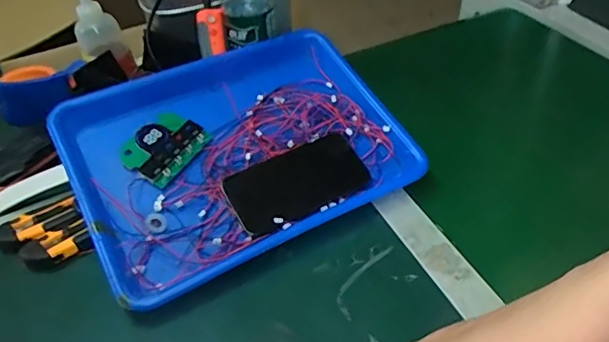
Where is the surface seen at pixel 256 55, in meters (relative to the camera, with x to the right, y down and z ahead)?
(-0.057, -0.137, 0.626)

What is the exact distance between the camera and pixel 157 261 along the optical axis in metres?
0.495

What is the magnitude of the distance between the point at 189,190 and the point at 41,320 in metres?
0.176

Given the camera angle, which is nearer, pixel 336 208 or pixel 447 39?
pixel 336 208

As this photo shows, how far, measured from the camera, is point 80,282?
491 mm

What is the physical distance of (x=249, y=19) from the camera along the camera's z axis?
2.147 ft

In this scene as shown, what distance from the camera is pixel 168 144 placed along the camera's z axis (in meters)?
0.559

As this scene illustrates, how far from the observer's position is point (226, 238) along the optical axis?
1.663 feet

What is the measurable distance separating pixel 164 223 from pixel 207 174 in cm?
6.8

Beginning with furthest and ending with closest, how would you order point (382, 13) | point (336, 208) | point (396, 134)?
1. point (382, 13)
2. point (396, 134)
3. point (336, 208)

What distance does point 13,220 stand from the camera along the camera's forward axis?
54.7 centimetres

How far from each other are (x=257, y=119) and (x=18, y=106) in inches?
13.69

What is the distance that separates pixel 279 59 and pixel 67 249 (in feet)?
1.033

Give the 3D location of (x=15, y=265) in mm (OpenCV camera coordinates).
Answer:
(-275, 90, 507)

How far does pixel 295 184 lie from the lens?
0.542 meters

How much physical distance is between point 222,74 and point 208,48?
1.58 inches

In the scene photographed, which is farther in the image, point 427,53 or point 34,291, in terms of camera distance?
point 427,53

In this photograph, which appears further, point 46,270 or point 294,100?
point 294,100

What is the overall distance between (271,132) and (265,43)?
0.117 metres

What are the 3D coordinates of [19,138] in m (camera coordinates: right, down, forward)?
(-0.343, -0.039, 0.640)

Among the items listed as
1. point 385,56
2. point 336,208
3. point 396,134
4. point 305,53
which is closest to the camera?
point 336,208

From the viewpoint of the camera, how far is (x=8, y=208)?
55.3 centimetres

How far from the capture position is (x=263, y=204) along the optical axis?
0.525 metres
